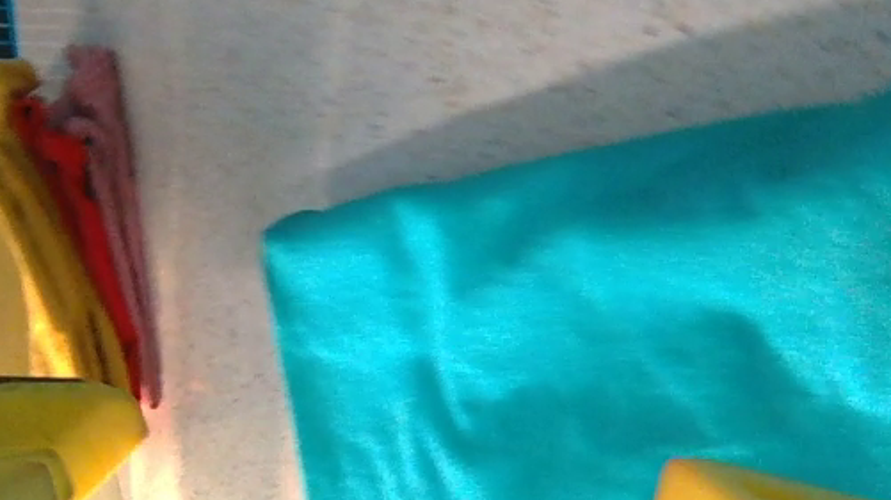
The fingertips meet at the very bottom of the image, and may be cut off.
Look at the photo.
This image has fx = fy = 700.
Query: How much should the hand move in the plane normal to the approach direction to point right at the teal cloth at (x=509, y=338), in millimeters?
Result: Right 38 millimeters; down 23 millimeters
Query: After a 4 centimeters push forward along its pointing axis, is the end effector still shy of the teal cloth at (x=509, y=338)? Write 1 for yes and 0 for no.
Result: 1
